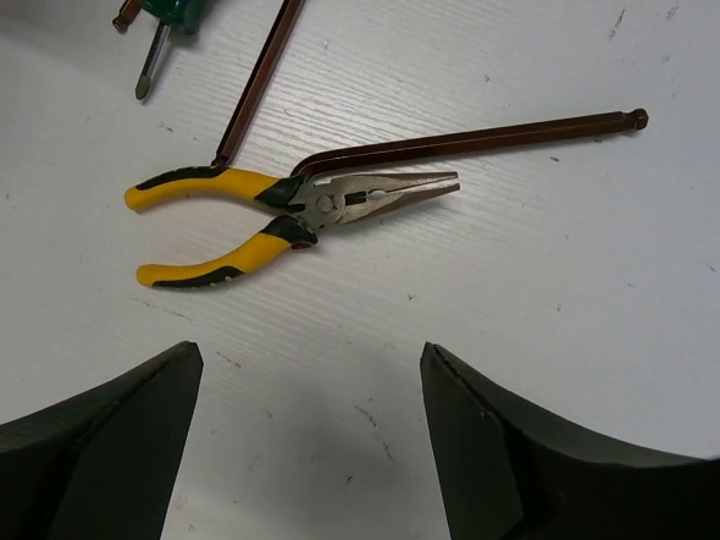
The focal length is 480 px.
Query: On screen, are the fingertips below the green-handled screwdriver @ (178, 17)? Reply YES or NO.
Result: YES.
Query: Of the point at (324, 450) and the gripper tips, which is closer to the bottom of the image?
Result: The point at (324, 450).
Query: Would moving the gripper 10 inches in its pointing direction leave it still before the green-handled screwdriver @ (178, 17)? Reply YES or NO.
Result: NO.
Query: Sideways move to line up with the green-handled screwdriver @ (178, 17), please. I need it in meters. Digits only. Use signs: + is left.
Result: +0.066
